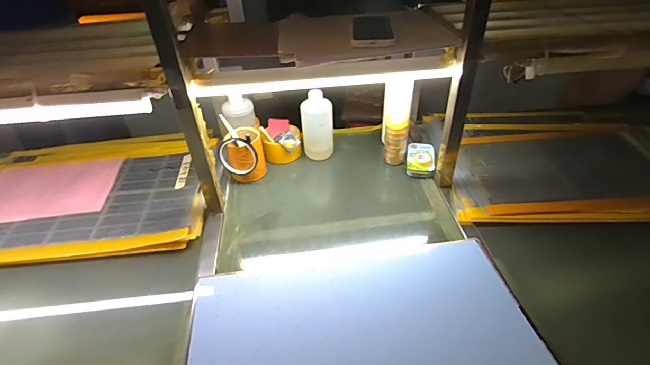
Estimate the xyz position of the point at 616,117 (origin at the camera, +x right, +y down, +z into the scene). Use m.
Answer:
(0.834, -0.187, 1.073)

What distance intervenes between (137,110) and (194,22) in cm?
28.0

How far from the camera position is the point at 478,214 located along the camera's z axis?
2.518ft

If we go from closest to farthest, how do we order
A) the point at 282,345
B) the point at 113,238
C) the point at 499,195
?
the point at 282,345 → the point at 113,238 → the point at 499,195

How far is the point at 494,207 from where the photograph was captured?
776mm

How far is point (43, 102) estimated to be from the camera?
606mm

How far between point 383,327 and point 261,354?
18.7 cm

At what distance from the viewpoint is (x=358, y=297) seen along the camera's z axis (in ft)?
2.003

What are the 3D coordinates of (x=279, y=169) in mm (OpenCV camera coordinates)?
(-113, -32, 922)

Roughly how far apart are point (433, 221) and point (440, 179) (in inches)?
5.27

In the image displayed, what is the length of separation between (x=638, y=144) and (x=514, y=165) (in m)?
0.343

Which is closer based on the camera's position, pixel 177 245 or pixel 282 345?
pixel 282 345

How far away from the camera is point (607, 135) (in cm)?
93.9

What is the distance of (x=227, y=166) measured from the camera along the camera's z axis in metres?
0.845

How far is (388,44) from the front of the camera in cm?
65.4

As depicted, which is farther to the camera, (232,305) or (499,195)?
(499,195)

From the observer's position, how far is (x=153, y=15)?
0.545 m

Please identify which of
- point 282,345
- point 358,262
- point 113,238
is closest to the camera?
point 282,345

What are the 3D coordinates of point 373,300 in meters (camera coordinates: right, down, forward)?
(0.078, 0.189, 0.599)

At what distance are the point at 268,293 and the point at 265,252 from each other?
0.105 m

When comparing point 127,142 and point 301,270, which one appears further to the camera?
point 127,142

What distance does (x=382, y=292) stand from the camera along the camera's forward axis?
60.5 cm

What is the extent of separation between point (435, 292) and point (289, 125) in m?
0.544
